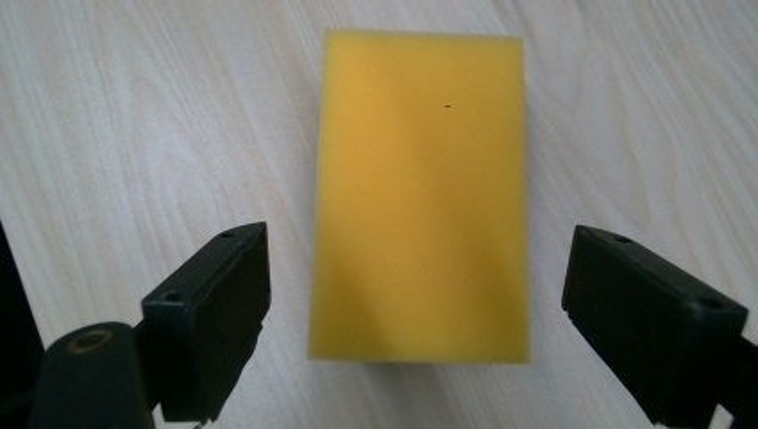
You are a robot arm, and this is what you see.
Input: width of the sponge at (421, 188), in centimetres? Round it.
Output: 7 centimetres
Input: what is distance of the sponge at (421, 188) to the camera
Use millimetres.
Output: 127 millimetres.
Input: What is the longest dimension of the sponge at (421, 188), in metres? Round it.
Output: 0.11 metres end to end.
